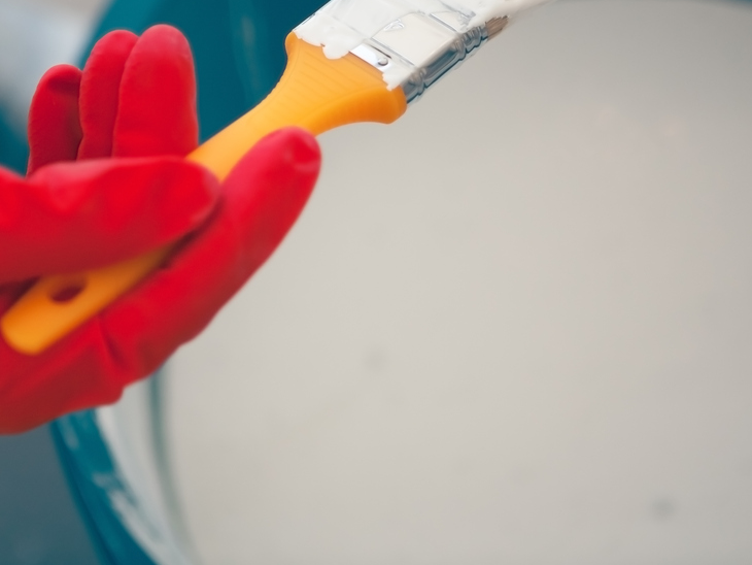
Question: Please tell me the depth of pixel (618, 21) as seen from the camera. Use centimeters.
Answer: I'd estimate 73.5 centimeters.

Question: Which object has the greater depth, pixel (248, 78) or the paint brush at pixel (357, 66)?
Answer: Pixel (248, 78) is farther.

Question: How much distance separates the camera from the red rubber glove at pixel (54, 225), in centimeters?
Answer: 40.7 centimeters, roughly.

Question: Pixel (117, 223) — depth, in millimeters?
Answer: About 409 millimeters from the camera.

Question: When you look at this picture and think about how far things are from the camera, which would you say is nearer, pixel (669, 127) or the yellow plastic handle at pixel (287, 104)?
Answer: The yellow plastic handle at pixel (287, 104), I think.

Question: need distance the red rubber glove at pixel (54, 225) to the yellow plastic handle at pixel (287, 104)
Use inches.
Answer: That's roughly 3.4 inches.

